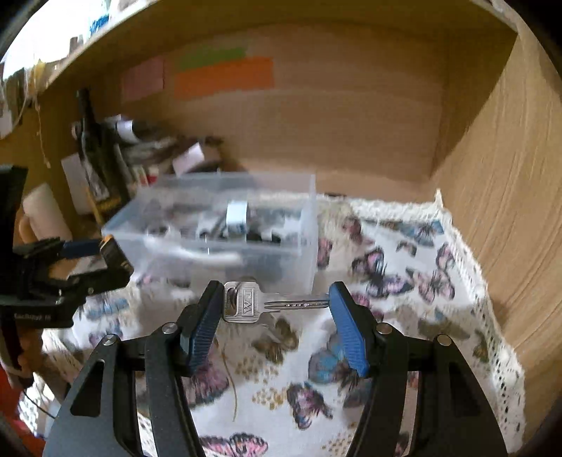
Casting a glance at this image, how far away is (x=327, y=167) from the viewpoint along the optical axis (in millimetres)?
390

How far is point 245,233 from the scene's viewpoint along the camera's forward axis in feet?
0.997

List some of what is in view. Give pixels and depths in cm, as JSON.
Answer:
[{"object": "silver key", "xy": [251, 303], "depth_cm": 11.8}, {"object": "butterfly-print cloth", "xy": [404, 281], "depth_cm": 22.1}, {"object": "wooden alcove", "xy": [351, 123], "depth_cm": 32.8}]

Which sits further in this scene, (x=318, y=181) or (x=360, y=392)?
(x=318, y=181)

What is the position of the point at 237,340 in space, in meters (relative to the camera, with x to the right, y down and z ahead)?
(-0.035, 0.099, 0.182)

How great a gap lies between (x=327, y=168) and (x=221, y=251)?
285 millimetres

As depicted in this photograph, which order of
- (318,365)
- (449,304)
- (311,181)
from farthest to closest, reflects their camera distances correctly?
(311,181) → (449,304) → (318,365)

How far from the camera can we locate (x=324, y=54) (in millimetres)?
262

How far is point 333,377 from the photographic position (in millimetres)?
148

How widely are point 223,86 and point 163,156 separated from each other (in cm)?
17.1

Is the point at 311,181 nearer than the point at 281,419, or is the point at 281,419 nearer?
the point at 281,419

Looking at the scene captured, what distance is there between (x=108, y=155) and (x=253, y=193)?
28.2cm

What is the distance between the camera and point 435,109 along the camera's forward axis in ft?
0.852

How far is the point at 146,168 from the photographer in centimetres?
34.3

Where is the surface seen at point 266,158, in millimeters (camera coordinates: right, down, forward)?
(-18, -145, 404)

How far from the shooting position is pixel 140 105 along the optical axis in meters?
0.366

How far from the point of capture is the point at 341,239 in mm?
284

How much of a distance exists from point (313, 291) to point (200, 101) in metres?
0.394
